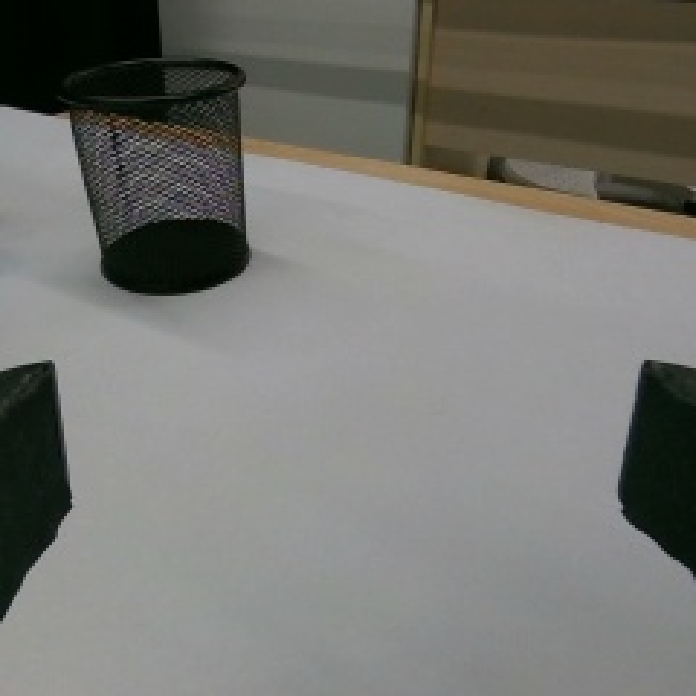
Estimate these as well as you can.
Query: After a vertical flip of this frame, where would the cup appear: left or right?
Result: left
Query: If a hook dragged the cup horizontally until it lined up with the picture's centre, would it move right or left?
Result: right
